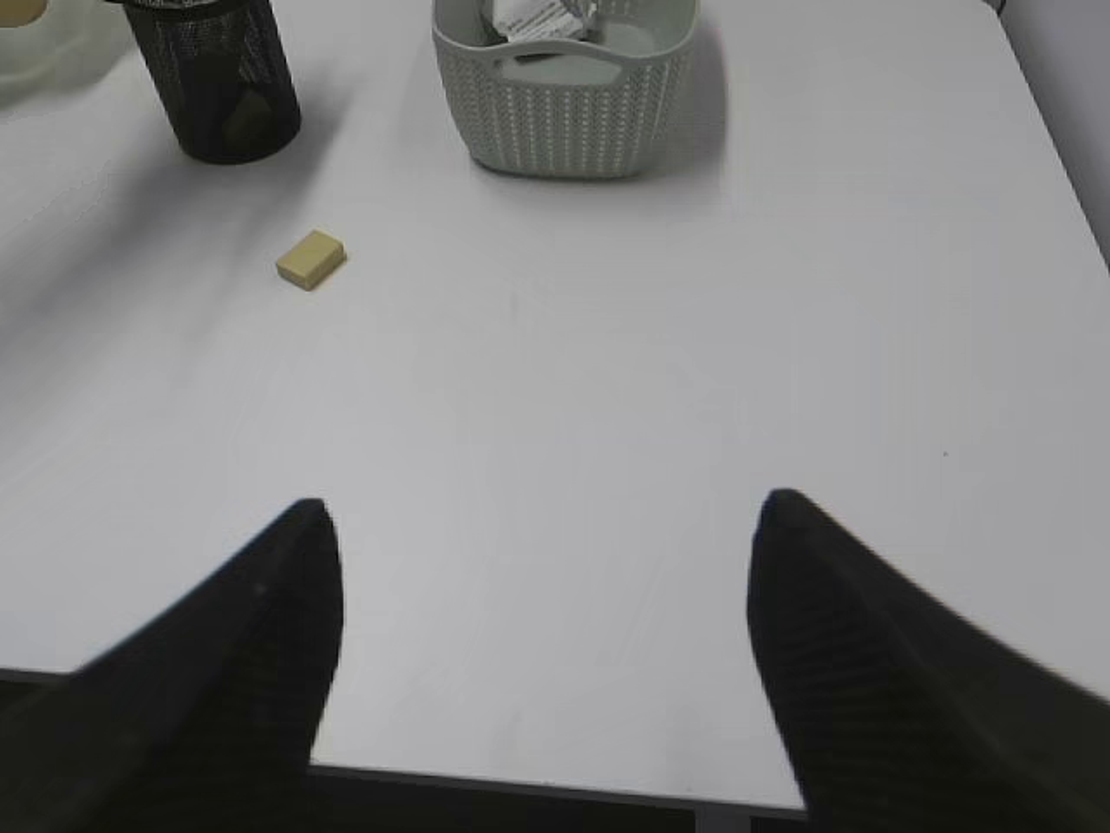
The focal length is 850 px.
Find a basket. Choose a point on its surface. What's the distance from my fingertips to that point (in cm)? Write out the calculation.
Where the fingertips would meet: at (550, 563), depth: about 12.1 cm
Basket: at (564, 96), depth: about 46.2 cm
Forward = object depth - fingertip depth = 46.2 - 12.1 = 34.1 cm
Right of the fingertips: about 0.4 cm
Down from the fingertips: about -18.2 cm
Straight-line distance = sqrt(forward^2 + right^2 + down^2) = sqrt(34.1^2 + 0.4^2 + (-18.2)^2) = 38.7 cm
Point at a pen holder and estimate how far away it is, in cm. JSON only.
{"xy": [217, 87], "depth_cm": 49.7}
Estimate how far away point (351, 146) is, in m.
0.540
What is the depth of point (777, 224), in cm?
49.3
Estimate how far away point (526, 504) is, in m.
0.384
